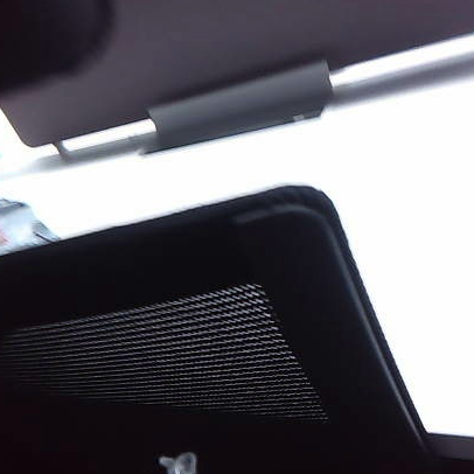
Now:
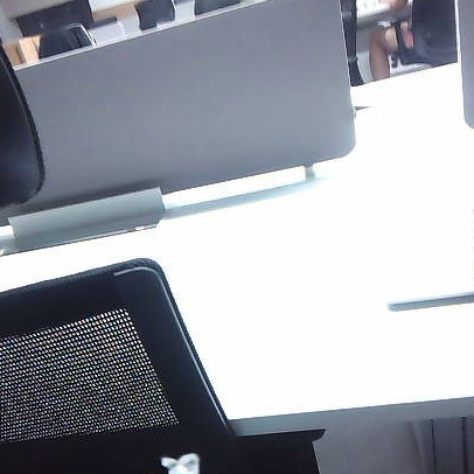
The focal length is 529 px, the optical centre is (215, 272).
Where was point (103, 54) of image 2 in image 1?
out of view
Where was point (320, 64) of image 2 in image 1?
out of view
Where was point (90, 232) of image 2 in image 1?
[239, 125]
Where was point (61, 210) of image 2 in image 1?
[206, 98]
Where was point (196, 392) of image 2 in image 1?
[378, 402]
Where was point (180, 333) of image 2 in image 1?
[357, 319]
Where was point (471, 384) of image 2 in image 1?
out of view
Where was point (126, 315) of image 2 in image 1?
[260, 289]
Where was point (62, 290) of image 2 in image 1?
[146, 245]
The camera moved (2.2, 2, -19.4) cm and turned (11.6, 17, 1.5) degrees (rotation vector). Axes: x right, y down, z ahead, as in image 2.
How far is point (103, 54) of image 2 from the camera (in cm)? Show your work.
In image 1: out of view, so can't triangulate
Estimated depth ≈ 105.1 cm
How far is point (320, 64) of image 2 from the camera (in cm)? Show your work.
In image 1: out of view, so can't triangulate
Estimated depth ≈ 101.2 cm
